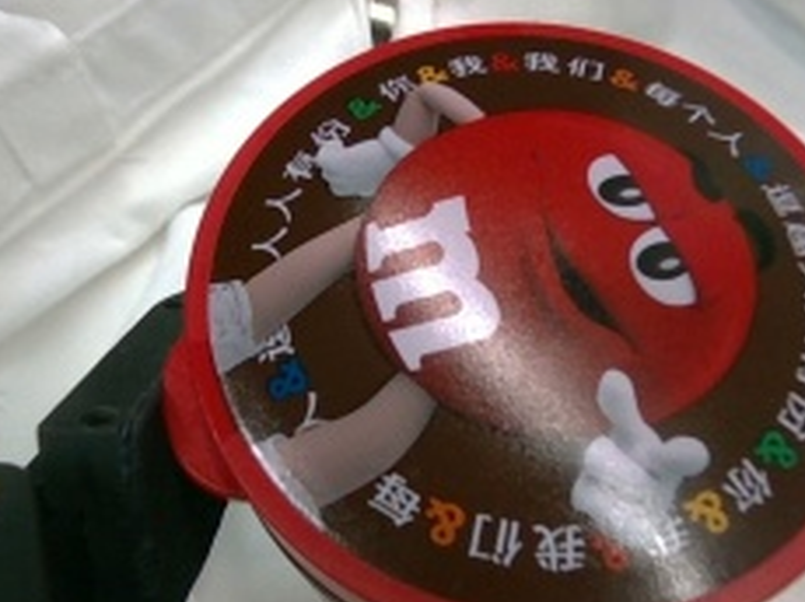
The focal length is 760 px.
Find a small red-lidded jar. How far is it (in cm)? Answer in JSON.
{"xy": [533, 376], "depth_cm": 7.1}
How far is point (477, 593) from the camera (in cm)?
6.1
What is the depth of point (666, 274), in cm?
7.8
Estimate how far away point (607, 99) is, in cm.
8.9
